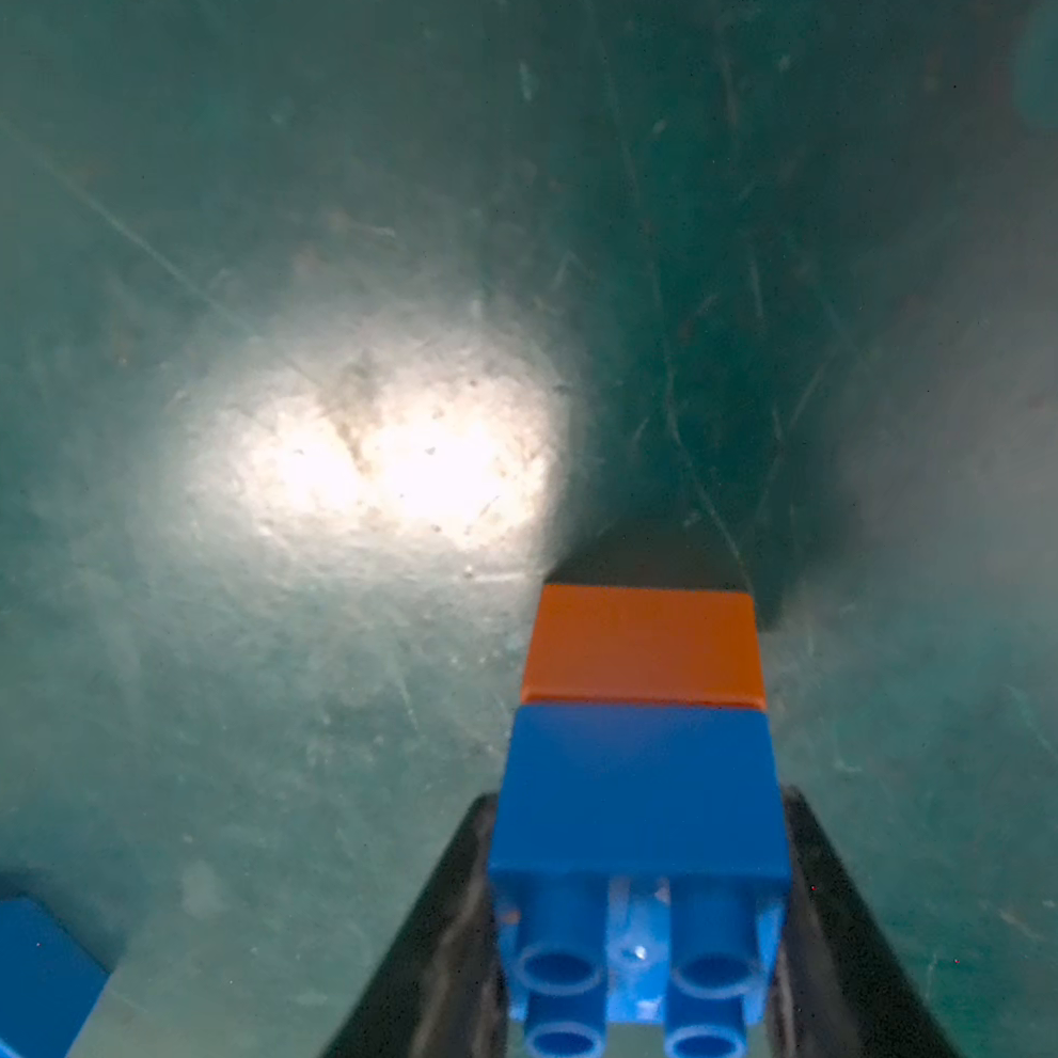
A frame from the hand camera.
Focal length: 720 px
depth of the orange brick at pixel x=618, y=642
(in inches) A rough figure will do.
Roughly 4 inches
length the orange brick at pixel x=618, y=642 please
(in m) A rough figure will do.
Roughly 0.03 metres
